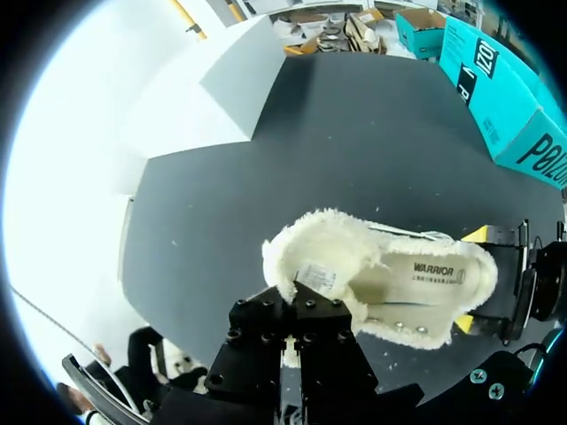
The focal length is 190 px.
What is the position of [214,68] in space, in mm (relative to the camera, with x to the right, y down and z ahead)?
(-98, -197, 174)

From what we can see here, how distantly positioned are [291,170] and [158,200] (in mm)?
314

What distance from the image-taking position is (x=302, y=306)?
83mm

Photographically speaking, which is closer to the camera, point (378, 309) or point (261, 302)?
point (261, 302)

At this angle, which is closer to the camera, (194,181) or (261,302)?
(261,302)

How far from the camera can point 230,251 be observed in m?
0.255

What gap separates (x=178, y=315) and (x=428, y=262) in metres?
0.388

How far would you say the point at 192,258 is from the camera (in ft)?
0.905

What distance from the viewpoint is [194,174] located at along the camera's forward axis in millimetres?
320

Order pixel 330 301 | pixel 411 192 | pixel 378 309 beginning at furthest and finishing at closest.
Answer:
pixel 411 192 → pixel 378 309 → pixel 330 301

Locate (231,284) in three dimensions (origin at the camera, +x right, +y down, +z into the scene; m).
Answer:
(-0.080, 0.094, 0.242)

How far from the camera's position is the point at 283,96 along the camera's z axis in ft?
0.992

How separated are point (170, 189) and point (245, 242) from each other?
9.12 inches

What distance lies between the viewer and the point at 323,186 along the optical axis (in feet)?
0.771

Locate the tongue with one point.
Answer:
(319, 275)

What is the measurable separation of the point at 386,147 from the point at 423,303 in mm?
200

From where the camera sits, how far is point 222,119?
9.62 inches

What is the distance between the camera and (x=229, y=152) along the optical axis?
0.995 ft
